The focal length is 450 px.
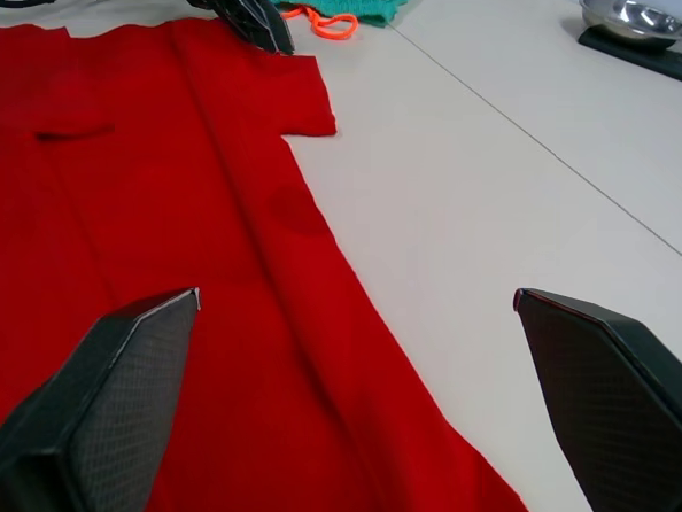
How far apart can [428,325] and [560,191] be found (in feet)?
0.560

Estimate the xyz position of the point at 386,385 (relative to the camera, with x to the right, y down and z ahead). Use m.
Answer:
(0.018, 0.051, 0.179)

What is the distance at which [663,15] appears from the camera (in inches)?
22.99

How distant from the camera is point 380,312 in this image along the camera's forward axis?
0.687ft

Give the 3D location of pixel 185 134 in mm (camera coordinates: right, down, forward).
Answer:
(-96, -74, 274)

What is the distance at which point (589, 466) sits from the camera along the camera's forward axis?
0.075m

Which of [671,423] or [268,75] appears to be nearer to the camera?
[671,423]

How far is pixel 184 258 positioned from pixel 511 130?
0.278 metres

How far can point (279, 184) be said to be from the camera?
0.847ft

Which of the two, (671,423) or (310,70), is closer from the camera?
(671,423)

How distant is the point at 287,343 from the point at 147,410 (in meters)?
0.119

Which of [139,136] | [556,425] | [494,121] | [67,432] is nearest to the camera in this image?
[67,432]

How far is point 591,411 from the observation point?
0.074 metres

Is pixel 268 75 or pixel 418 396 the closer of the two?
pixel 418 396

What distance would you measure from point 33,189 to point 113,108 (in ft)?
0.272

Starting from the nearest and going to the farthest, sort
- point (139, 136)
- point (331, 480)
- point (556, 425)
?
1. point (556, 425)
2. point (331, 480)
3. point (139, 136)

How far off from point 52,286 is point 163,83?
0.571ft

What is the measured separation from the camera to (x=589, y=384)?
74mm

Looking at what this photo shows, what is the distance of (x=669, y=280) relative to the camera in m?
0.262

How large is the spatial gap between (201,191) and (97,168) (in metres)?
0.059

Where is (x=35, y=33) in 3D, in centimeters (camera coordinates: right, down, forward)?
(-21.5, -15.6, 31.0)

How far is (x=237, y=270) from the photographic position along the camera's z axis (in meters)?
0.214

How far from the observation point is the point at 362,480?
0.157 m
